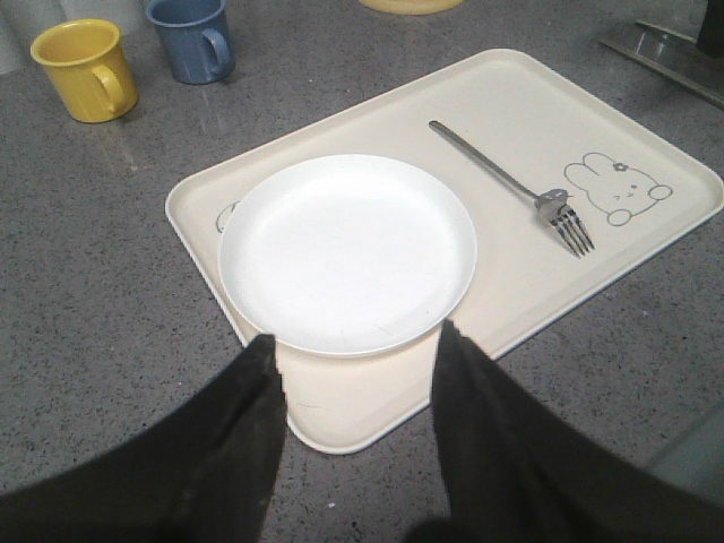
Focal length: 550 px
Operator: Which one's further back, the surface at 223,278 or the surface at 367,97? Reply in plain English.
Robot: That would be the surface at 367,97.
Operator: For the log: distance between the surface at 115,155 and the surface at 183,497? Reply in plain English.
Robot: That's roughly 0.492 meters.
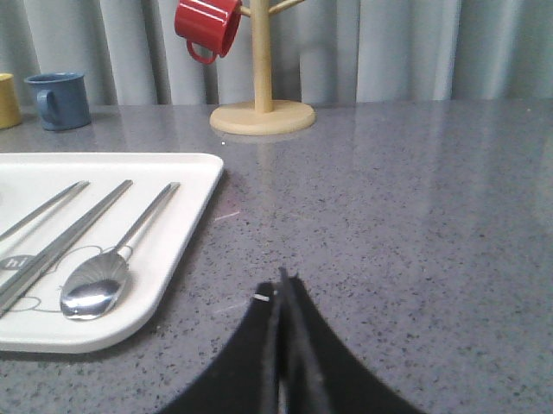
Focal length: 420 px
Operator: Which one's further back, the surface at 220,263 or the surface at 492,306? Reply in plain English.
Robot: That would be the surface at 220,263.
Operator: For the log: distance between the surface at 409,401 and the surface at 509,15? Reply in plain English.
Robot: That's roughly 0.614 meters.
